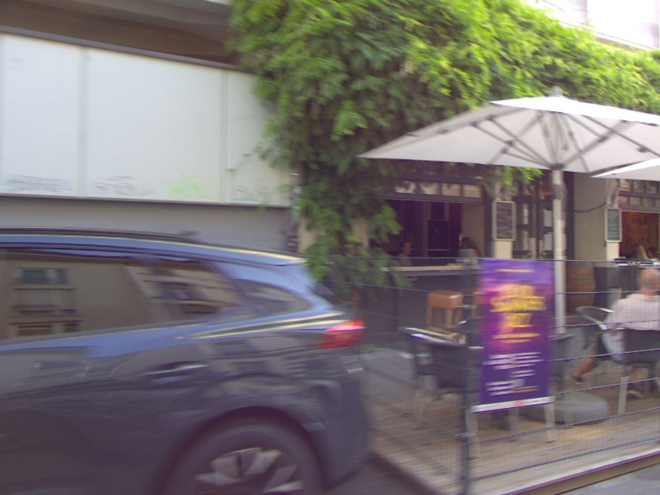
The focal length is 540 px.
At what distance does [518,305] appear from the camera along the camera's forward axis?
10.2 ft

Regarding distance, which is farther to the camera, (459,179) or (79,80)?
(459,179)

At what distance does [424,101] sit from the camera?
19.8 ft

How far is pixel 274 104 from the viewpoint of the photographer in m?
6.78

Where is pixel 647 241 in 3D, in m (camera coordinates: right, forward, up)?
(7.37, 11.84, 0.13)

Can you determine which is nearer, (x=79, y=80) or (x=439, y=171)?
(x=79, y=80)

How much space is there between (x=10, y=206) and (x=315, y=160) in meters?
3.40

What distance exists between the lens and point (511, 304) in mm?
3086

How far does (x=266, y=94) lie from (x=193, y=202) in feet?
5.17

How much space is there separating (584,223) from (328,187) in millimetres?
5870

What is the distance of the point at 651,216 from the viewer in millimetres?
11697

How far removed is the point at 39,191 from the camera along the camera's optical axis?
5867mm

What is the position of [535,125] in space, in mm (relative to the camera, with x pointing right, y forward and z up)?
(1956, 4930, 1121)

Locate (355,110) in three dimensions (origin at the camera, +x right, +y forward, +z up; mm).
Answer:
(298, 6192, 1534)

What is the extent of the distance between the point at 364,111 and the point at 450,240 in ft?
37.0

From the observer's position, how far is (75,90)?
5.93m

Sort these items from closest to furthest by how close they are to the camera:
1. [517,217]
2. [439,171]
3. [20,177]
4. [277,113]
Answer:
1. [20,177]
2. [277,113]
3. [439,171]
4. [517,217]

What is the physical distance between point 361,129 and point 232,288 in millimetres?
3961

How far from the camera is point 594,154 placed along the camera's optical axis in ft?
18.3

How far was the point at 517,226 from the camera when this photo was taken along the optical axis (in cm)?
975

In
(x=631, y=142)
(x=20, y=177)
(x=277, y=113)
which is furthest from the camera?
(x=277, y=113)

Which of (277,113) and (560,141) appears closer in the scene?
(560,141)

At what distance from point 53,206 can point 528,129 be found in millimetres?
5023
